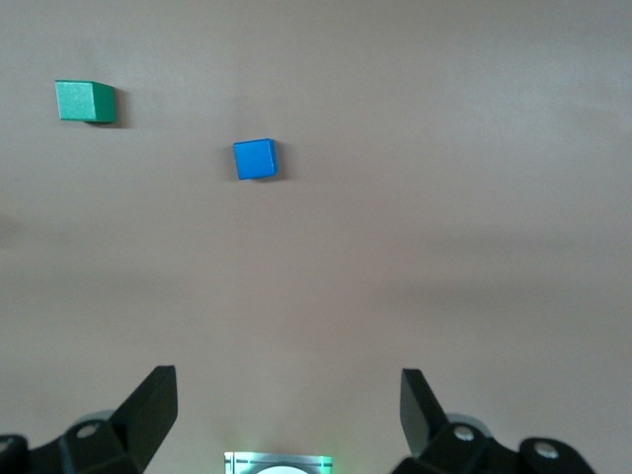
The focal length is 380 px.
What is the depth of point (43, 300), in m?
0.615
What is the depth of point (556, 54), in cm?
52.5
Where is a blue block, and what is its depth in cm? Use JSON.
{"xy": [255, 157], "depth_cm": 51.1}
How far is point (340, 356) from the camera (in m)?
0.639
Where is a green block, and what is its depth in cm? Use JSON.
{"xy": [84, 101], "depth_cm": 48.9}
